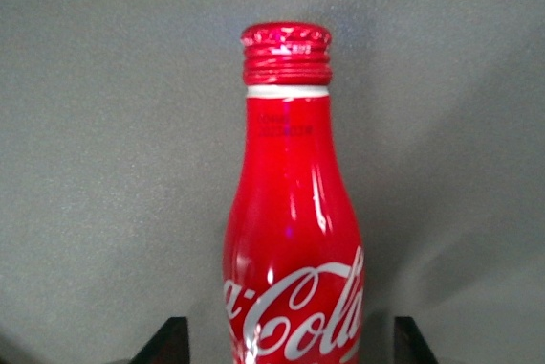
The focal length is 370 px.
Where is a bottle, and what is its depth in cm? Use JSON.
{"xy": [292, 251], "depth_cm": 10.8}
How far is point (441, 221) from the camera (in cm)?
15.5
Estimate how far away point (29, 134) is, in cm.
14.9
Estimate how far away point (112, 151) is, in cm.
15.0
